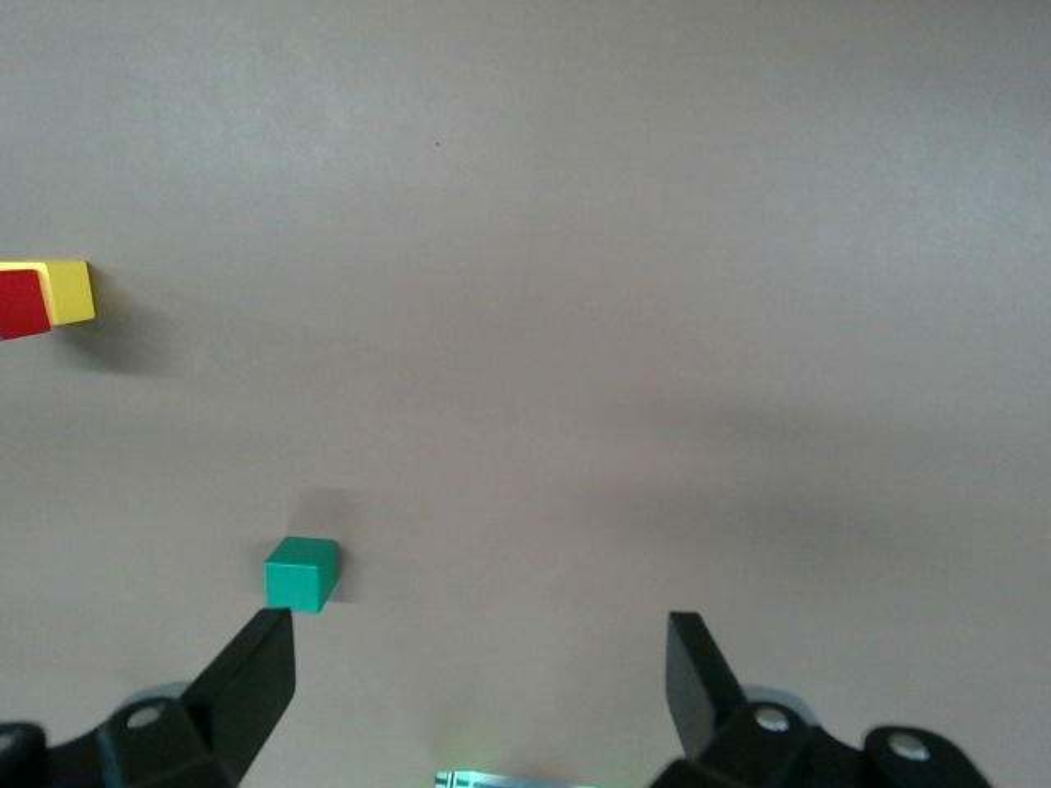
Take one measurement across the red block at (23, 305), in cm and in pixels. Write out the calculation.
Real size ~ 4.9 cm
Opposite edges: (22, 272), (25, 336)
Apparent size = sqrt((25 - 22)**2 + (336 - 272)**2) = 64 px
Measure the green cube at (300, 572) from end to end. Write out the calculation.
Real size ~ 6.6 cm
Opposite edges: (297, 612), (304, 538)
Apparent size = sqrt((304 - 297)**2 + (612 - 538)**2) = 74 px
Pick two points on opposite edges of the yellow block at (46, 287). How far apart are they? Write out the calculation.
Real size ~ 4.2 cm
Opposite edges: (46, 262), (48, 314)
Apparent size = sqrt((48 - 46)**2 + (314 - 262)**2) = 52 px
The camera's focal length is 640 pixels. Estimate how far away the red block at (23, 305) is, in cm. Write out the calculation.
Distance from the camera = focal length * real size / apparent size = 640 * 4.9 / 64 = 49.0 cm
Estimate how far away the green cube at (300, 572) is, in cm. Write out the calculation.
Distance from the camera = focal length * real size / apparent size = 640 * 6.6 / 74 = 57.1 cm
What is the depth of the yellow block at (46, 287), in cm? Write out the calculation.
Distance from the camera = focal length * real size / apparent size = 640 * 4.2 / 52 = 51.7 cm
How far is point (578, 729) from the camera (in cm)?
65.9
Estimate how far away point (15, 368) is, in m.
0.566
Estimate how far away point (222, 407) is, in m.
0.574
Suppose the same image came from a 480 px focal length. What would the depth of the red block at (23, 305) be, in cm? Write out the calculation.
Distance from the camera = focal length * real size / apparent size = 480 * 4.9 / 64 = 36.8 cm
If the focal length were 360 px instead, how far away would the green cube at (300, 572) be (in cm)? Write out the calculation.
Distance from the camera = focal length * real size / apparent size = 360 * 6.6 / 74 = 32.1 cm
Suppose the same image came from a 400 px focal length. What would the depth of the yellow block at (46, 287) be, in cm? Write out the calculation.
Distance from the camera = focal length * real size / apparent size = 400 * 4.2 / 52 = 32.3 cm
